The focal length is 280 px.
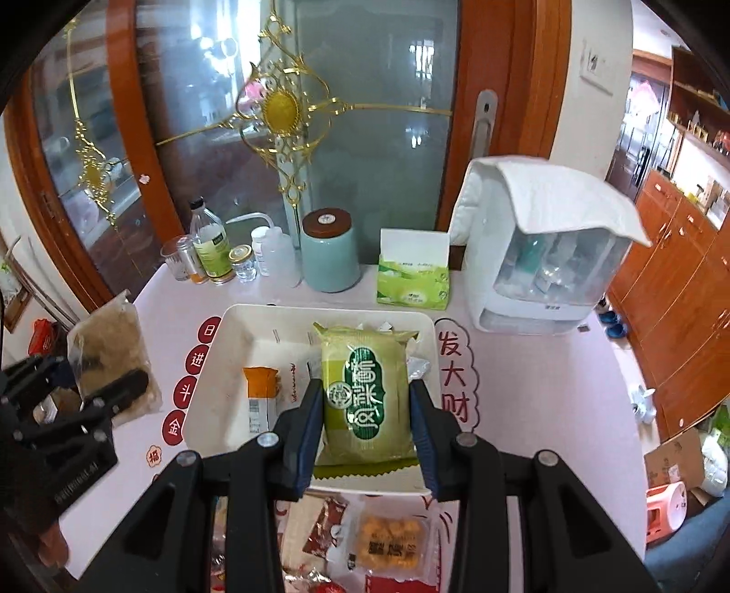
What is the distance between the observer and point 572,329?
46.2 cm

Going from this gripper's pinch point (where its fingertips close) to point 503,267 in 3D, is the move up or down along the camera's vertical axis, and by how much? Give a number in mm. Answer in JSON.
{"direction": "up", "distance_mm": 103}

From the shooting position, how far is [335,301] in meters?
0.521

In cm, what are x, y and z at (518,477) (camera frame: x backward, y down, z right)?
(-5.9, 4.5, 4.2)

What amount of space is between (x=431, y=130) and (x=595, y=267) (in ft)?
1.170

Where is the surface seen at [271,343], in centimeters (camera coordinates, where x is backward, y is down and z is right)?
(-45.4, 5.0, -16.0)

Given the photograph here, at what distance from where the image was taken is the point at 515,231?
0.305 metres

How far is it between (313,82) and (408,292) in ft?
1.324

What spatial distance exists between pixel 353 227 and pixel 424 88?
28.1 cm

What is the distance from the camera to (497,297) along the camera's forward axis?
1.261 ft

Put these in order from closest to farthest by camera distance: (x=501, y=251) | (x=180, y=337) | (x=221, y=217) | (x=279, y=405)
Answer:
(x=501, y=251)
(x=279, y=405)
(x=180, y=337)
(x=221, y=217)

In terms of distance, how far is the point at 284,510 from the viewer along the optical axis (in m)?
0.287

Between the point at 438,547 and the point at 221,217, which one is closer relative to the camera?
the point at 438,547

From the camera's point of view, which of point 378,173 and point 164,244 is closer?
point 378,173

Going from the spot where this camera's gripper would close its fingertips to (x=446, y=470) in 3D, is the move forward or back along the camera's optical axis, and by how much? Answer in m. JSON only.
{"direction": "back", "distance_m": 0.065}

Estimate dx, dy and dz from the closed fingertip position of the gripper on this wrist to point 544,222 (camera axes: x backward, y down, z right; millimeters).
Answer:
(-141, -145, 210)

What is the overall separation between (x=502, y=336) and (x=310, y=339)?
1.114 ft

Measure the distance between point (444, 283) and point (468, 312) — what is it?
0.276 ft

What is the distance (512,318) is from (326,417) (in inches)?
16.63

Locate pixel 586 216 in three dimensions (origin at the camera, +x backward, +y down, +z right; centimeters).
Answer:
(-26.2, -12.7, 28.6)

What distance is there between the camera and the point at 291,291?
539 mm

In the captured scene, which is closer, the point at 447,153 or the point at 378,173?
the point at 447,153

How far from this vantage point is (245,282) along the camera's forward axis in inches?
21.95

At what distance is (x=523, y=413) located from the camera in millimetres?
371

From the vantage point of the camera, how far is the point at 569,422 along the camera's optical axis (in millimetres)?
350

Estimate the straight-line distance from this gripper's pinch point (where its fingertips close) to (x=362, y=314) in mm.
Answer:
270

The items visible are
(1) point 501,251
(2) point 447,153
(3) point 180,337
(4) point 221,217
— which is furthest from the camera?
(4) point 221,217
